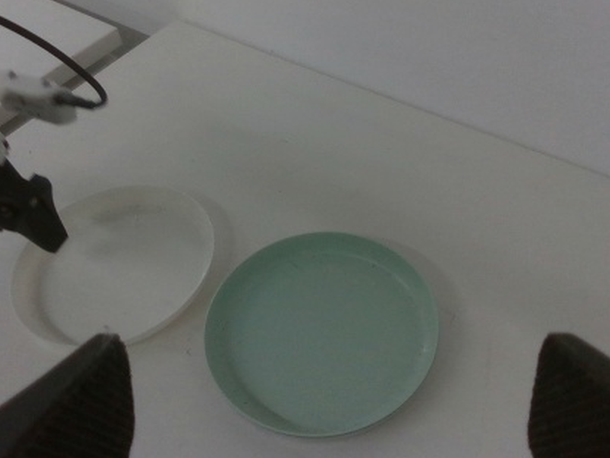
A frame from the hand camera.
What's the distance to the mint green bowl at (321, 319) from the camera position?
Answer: 548 millimeters.
